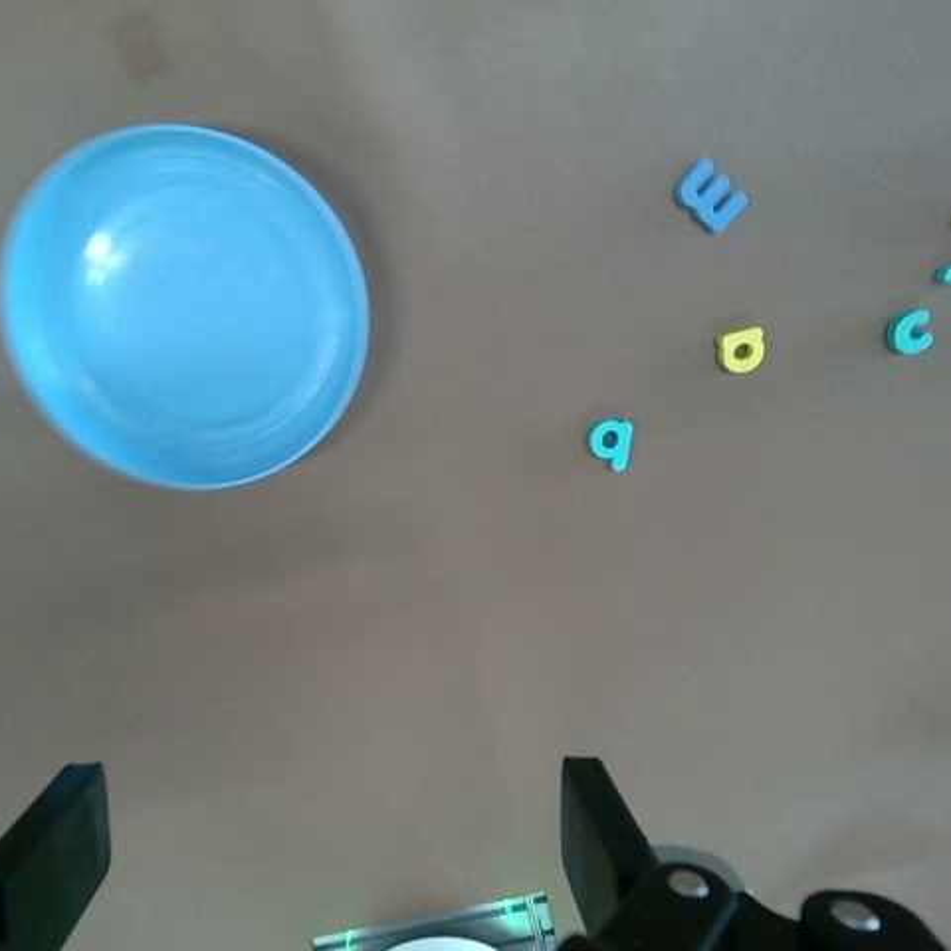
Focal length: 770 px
Relative to where the gripper currently aims, the blue plate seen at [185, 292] lies 104 mm left and 147 mm up.
In the gripper's forward direction, the gap from the tips to the blue plate measures 283 mm.
